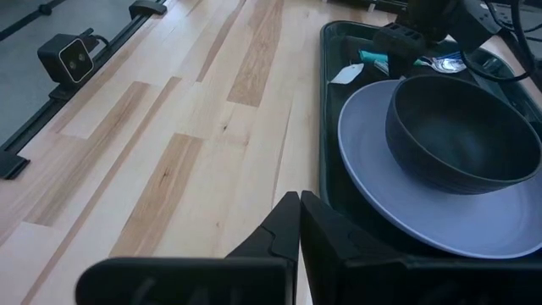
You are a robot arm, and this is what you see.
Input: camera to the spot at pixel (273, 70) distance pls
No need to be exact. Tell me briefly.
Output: Estimated at 17 in.
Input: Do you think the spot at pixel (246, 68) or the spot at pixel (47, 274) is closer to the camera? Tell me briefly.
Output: Should be the spot at pixel (47, 274).
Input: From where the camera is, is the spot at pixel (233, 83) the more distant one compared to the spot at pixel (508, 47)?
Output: No
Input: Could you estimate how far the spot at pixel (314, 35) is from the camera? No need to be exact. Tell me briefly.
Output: The spot at pixel (314, 35) sits about 20 in away.
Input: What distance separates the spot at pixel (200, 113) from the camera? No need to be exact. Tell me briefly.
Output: Approximately 14 in.
